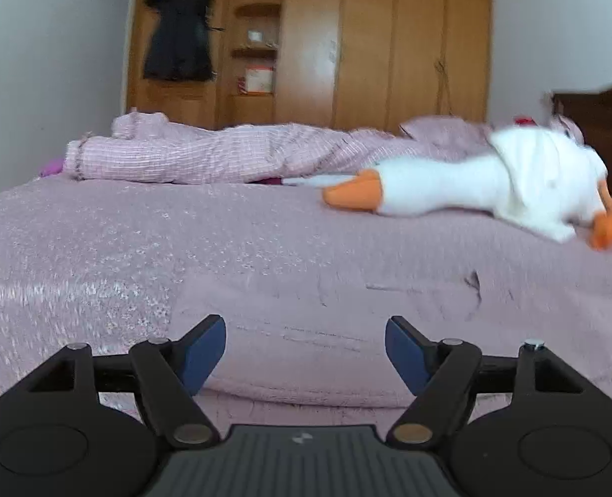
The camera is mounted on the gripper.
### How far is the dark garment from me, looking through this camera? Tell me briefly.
It's roughly 2.7 metres from the lens.

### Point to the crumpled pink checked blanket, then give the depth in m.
(205, 158), 0.9 metres

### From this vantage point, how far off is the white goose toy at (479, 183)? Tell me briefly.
The camera is 0.8 metres from the white goose toy at (479, 183).

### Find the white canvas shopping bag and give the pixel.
I'd need a view that shows the white canvas shopping bag, and this one doesn't.

